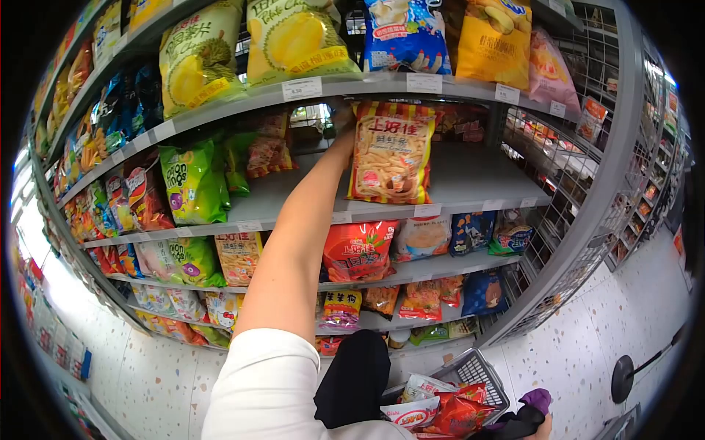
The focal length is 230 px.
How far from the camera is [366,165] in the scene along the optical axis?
377mm

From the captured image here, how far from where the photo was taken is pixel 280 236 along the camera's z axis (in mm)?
246

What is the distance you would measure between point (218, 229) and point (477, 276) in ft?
2.415

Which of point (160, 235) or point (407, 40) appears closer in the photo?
point (407, 40)

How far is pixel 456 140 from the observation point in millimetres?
646

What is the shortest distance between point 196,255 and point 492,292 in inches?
34.26

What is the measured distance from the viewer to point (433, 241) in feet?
1.775

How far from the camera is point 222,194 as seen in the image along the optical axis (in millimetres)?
429

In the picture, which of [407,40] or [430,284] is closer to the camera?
[407,40]

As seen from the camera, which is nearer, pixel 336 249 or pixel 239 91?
pixel 239 91

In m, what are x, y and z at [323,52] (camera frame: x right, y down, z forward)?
(-0.042, -0.210, 0.223)

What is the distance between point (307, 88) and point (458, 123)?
537mm

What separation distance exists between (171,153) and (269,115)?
28.0cm

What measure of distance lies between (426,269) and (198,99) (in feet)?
1.986

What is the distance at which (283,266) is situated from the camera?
0.731 ft

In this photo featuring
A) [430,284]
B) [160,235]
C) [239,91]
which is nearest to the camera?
[239,91]

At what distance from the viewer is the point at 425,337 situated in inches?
32.84

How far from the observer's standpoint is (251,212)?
434 mm

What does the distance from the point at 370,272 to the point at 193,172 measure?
404 millimetres

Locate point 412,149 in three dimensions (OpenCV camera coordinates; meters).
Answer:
(0.090, -0.113, 0.344)

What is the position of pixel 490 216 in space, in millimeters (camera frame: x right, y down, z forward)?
(357, -9, 532)

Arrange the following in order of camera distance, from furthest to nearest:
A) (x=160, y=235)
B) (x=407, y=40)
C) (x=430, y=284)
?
(x=430, y=284) → (x=160, y=235) → (x=407, y=40)

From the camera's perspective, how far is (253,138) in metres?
0.505
